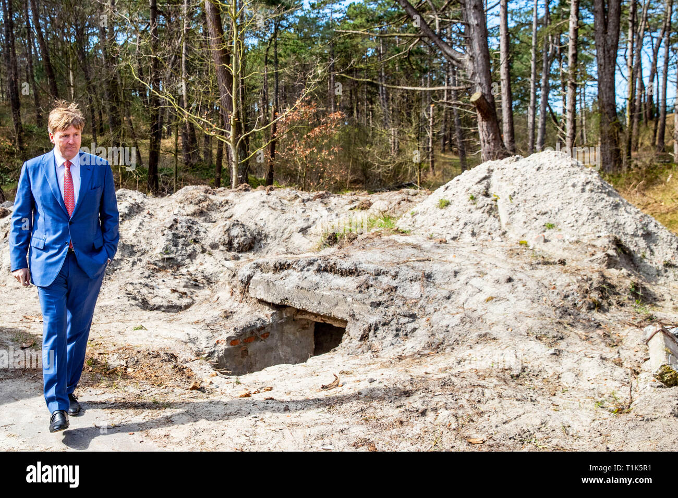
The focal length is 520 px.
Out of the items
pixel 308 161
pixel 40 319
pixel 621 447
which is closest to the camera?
pixel 621 447

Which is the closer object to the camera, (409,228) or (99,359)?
(99,359)

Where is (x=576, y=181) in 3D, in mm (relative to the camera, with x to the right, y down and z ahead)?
(3219, -922, 7043)

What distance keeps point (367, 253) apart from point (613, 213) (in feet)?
10.7

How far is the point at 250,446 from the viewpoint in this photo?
3164 millimetres

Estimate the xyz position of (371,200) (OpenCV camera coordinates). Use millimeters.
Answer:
(556, -837, 9016)

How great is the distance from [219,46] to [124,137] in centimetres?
612

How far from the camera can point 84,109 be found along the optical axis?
15914 mm

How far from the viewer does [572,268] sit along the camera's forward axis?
593cm

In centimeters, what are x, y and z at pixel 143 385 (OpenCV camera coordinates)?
(-165, 115, 438)

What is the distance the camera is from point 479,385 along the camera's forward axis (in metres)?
4.00

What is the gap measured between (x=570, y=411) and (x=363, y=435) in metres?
1.50

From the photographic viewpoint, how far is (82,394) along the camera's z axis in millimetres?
4012

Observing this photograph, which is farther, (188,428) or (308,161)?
(308,161)

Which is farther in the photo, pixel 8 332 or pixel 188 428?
pixel 8 332

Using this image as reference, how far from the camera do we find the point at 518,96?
33875 mm

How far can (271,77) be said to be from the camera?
95.0ft

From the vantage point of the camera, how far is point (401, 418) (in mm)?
3545

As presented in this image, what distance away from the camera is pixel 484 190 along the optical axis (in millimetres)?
7645

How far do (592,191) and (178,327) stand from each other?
5556 millimetres

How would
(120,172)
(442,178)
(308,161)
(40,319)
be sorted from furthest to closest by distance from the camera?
(442,178)
(308,161)
(120,172)
(40,319)

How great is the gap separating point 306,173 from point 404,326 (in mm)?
13789

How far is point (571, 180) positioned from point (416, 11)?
483 cm
